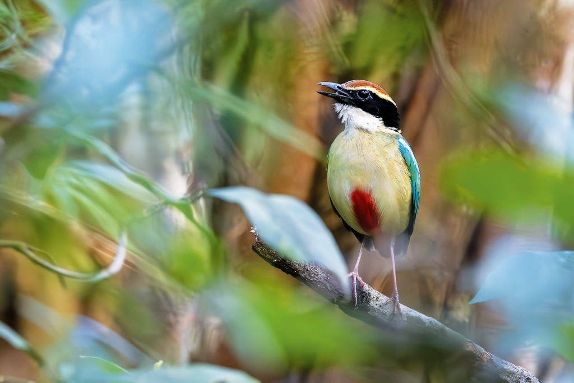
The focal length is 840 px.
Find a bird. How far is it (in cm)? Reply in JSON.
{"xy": [372, 174], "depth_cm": 57.2}
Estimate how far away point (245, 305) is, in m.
0.39
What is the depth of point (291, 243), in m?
0.35
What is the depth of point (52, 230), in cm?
72.1
